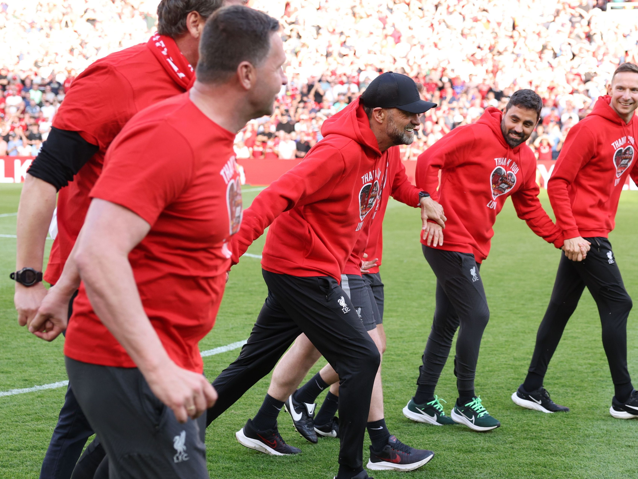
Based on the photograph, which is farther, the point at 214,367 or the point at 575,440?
the point at 214,367

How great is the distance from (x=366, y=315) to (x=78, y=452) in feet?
5.19

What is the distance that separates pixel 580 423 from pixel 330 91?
22280 mm

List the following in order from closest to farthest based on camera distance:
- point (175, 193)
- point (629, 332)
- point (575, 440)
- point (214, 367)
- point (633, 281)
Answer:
point (175, 193), point (575, 440), point (214, 367), point (629, 332), point (633, 281)

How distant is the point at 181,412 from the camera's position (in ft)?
6.63

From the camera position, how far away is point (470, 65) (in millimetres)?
26267

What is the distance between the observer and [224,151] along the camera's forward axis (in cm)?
227

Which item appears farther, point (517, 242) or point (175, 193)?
point (517, 242)

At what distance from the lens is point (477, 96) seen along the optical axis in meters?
25.4

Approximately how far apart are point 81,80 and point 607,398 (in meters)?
4.09

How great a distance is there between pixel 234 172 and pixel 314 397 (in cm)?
286

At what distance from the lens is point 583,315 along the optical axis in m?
8.38

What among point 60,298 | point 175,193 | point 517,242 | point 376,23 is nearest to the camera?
point 175,193

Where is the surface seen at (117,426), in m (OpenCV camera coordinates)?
(-0.51, 0.47, 2.23)

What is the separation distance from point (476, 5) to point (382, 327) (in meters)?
23.8

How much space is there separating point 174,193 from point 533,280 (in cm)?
876

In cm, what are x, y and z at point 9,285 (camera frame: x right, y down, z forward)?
(-343, 51, 978)

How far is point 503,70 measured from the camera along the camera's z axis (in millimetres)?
25695

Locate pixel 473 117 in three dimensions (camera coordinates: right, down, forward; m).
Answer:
(4.46, -3.52, 24.99)

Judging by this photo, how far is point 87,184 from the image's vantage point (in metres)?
3.10

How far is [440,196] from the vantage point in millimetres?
5366

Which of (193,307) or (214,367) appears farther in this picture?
(214,367)

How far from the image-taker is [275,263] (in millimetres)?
4066
